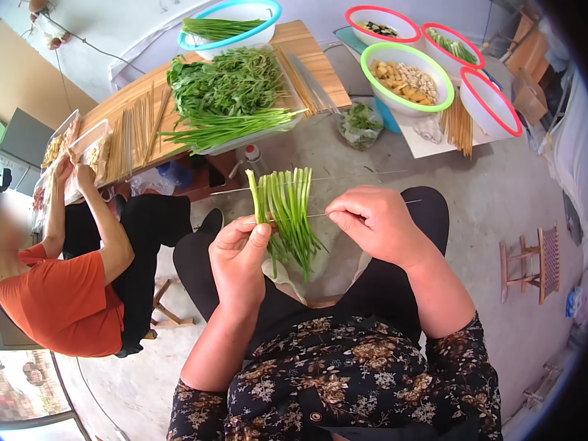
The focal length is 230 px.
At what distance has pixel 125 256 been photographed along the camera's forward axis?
1.503 feet

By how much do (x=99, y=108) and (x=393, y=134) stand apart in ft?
4.767

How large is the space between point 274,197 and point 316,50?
0.661m

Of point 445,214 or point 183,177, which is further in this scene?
point 183,177

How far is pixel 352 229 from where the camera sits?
0.868ft

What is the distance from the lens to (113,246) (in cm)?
42.9

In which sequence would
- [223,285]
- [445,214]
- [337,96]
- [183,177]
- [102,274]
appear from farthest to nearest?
[183,177] → [337,96] → [445,214] → [102,274] → [223,285]

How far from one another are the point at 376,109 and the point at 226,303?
39.24 inches

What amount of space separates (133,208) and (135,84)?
2.041 feet

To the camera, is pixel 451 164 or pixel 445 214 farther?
pixel 451 164

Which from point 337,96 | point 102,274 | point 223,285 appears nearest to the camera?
point 223,285

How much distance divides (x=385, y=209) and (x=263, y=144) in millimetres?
929

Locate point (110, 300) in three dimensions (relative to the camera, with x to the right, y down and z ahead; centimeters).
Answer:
(-52.9, 24.7, 47.4)

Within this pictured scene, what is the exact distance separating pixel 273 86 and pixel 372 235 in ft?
1.499

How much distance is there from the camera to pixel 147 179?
0.870 m

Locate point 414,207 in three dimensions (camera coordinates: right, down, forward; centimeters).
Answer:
(29.5, -2.7, 49.3)

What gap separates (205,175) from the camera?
3.068 feet

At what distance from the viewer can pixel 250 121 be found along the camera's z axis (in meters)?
0.504

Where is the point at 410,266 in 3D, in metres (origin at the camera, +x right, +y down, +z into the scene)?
(0.150, 0.059, 0.259)

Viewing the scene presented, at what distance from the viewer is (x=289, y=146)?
3.394ft

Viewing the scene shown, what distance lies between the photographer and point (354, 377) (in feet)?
0.731

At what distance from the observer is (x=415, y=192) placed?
1.648 ft

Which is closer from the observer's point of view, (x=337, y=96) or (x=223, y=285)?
(x=223, y=285)
